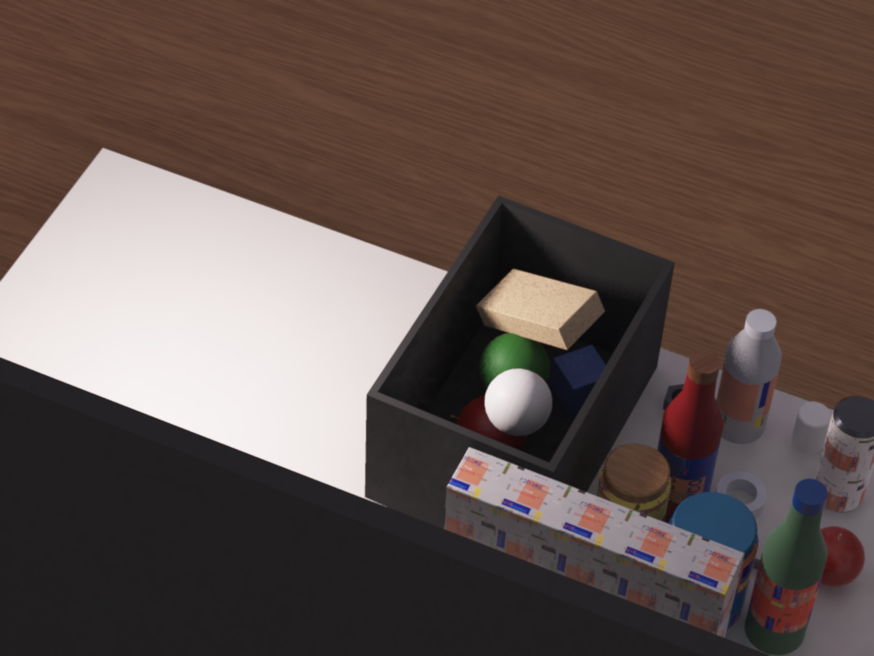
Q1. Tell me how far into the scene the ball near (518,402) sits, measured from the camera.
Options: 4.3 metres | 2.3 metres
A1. 2.3 metres

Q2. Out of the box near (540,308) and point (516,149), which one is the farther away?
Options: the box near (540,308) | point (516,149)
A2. point (516,149)

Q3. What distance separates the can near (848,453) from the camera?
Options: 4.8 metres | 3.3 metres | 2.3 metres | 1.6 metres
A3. 2.3 metres

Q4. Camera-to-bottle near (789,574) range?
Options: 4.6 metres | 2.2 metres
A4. 2.2 metres

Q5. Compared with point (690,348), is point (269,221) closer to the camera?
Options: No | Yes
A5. Yes

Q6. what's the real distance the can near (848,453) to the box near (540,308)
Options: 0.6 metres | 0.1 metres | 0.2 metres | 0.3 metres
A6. 0.3 metres

